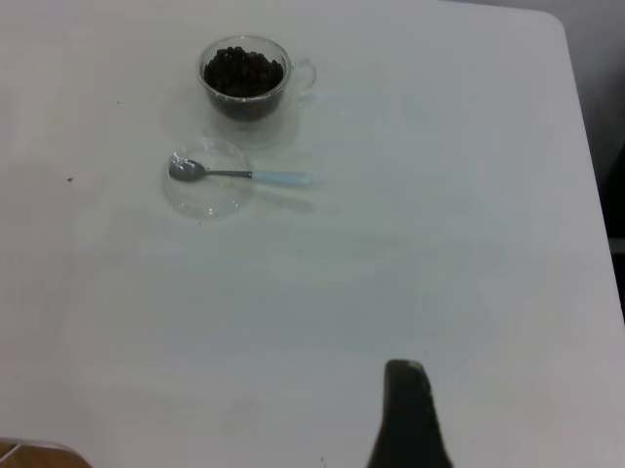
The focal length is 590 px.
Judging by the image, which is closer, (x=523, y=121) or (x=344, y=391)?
(x=344, y=391)

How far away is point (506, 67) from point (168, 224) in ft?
1.354

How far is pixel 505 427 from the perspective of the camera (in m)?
0.457

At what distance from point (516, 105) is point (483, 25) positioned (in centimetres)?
12.9

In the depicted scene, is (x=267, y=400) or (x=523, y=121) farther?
(x=523, y=121)

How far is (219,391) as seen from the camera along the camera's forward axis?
0.461 metres

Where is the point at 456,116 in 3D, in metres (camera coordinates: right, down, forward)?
(0.157, -0.129, 0.627)

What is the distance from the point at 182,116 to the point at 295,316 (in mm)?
250

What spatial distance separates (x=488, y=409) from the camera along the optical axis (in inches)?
18.28

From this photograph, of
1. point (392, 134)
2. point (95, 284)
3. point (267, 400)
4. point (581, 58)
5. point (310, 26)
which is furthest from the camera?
point (581, 58)

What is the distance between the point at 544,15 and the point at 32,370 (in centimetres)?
67.2

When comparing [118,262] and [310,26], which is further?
[310,26]

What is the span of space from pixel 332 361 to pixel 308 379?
2.5 cm

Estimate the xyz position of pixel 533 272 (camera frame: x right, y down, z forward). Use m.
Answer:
(0.201, 0.030, 0.531)

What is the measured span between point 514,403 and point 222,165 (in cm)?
33.5

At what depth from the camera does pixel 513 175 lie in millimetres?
589

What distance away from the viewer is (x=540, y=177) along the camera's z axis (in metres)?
0.588

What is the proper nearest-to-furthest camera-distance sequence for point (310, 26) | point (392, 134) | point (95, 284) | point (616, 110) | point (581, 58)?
point (95, 284)
point (392, 134)
point (310, 26)
point (581, 58)
point (616, 110)

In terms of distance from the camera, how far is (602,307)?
20.31 inches

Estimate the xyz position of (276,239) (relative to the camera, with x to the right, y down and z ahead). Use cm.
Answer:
(-2.7, 0.0, 53.6)

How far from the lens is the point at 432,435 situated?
0.096 meters

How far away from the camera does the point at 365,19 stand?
70.0 cm

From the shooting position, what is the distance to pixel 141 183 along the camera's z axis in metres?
0.561
